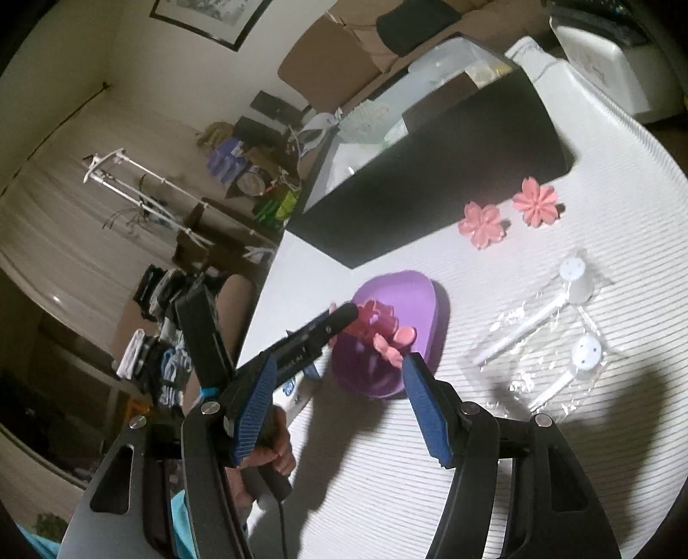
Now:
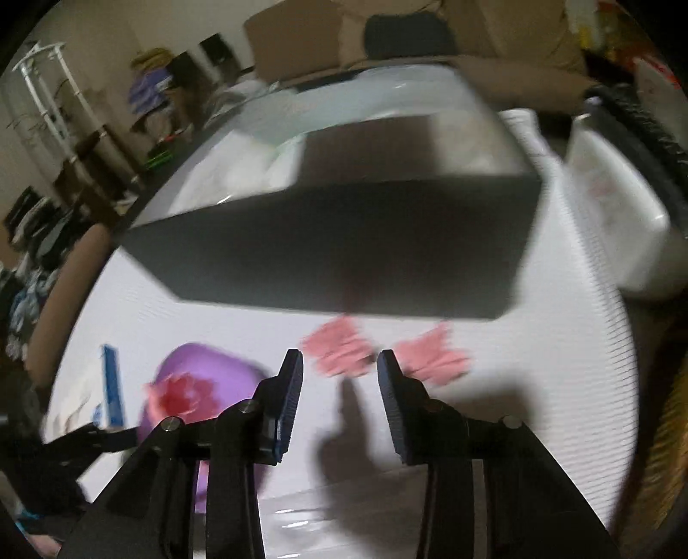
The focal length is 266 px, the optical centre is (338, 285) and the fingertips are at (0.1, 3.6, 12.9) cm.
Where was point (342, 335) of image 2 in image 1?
[479, 209]
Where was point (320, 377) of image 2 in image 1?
[476, 252]
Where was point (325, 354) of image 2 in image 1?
[474, 231]
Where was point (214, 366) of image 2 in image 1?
[392, 287]
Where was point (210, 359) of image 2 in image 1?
[389, 282]
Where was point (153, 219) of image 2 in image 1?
[318, 199]
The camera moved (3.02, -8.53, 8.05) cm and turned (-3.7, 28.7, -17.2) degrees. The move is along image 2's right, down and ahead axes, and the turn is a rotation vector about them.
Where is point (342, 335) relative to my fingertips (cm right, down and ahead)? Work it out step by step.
In image 1: (479, 209)
Lens distortion: large, but it mostly cancels out here
Corrected for the turn = (479, 209) rotated by (3.7, -28.7, 17.2) degrees = (353, 223)
Shift in y = 223 − 335 = -112 px
Pixels from centre = 223 − 285 = -62 px
Depth = (focal length × move down − pixels from centre × move ahead) ÷ shift = (266 × (-8.53) − (-62) × 8.05) ÷ (-112) = (-2268.98 − (-499.1)) ÷ (-112) = -1769.88 ÷ (-112) = 15.8 cm
Right of the camera = (x − centre x) × depth ÷ focal length = (342 − 338) × 15.8 ÷ 266 = 0.2 cm
Down from the camera = (y − centre y) × depth ÷ focal length = (335 − 285) × 15.8 ÷ 266 = 3.0 cm
From the fingertips = (right, down, depth) − fingertips = (0.2, 3.0, 15.8) − (0.1, 3.6, 12.9) = (0.1, -0.6, 2.9) cm
Between the fingers? no
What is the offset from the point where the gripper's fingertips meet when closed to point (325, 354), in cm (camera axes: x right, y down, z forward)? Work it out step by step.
In image 1: (474, 231)
Lens distortion: large, but it mostly cancels out here
Corrected for the turn = (474, 231) rotated by (3.7, -28.7, 17.2) degrees = (344, 240)
Shift in y = 240 − 354 = -114 px
Pixels from centre = 240 − 285 = -45 px
Depth = (focal length × move down − pixels from centre × move ahead) ÷ shift = (266 × (-8.53) − (-45) × 8.05) ÷ (-114) = (-2268.98 − (-362.25)) ÷ (-114) = -1906.73 ÷ (-114) = 16.7 cm
Right of the camera = (x − centre x) × depth ÷ focal length = (325 − 338) × 16.7 ÷ 266 = -0.8 cm
Down from the camera = (y − centre y) × depth ÷ focal length = (354 − 285) × 16.7 ÷ 266 = 4.3 cm
From the fingertips = (right, down, depth) − fingertips = (-0.8, 4.3, 16.7) − (0.1, 3.6, 12.9) = (-0.9, 0.7, 3.8) cm
Between the fingers? no
